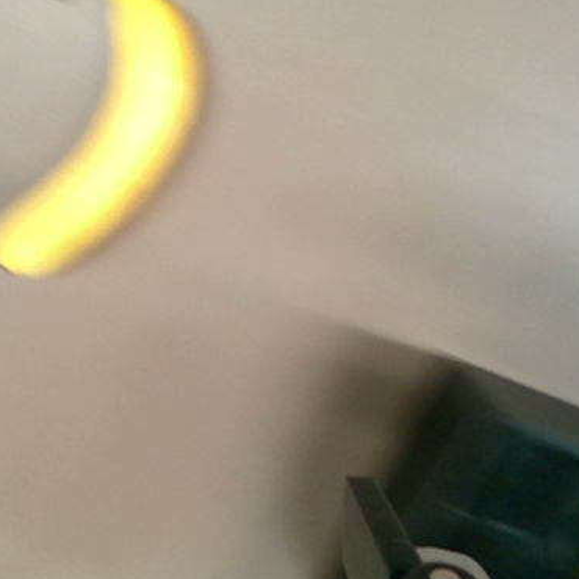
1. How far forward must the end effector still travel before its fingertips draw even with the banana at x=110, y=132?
Approx. 18.2 centimetres.
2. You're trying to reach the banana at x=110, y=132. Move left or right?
Left.
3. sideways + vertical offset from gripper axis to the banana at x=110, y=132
4.1 centimetres to the left / 12.8 centimetres up.
